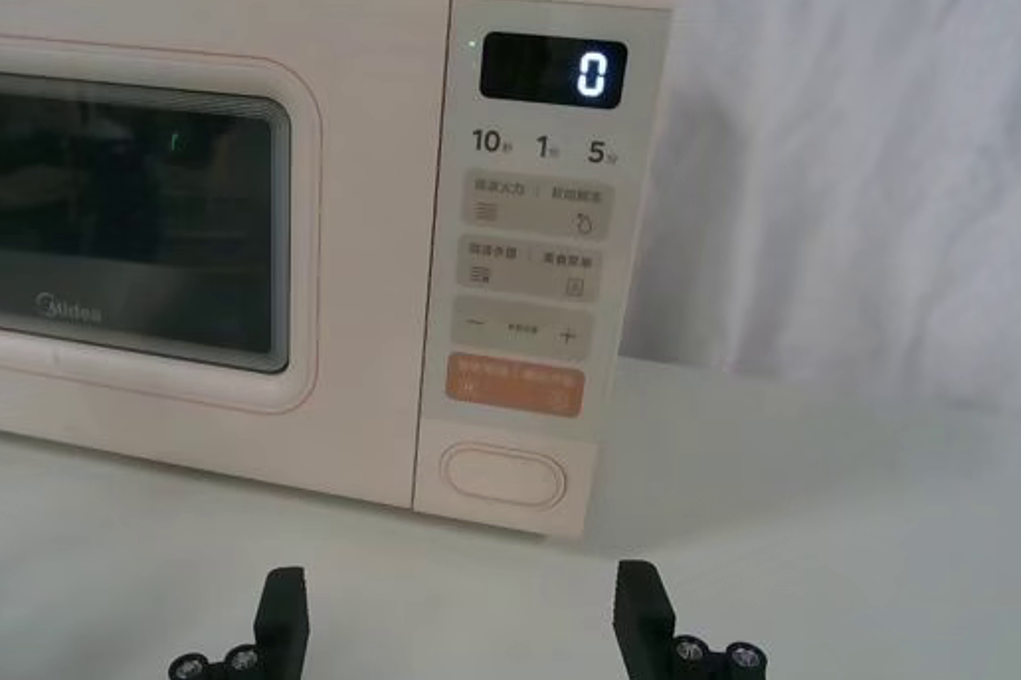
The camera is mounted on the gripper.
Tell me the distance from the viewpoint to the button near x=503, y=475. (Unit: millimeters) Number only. 354
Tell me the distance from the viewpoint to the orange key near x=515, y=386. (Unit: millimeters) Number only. 336
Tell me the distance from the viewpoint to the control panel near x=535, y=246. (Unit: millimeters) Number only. 312
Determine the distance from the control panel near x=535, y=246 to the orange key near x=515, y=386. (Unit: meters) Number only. 0.063
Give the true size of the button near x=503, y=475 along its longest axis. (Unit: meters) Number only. 0.055
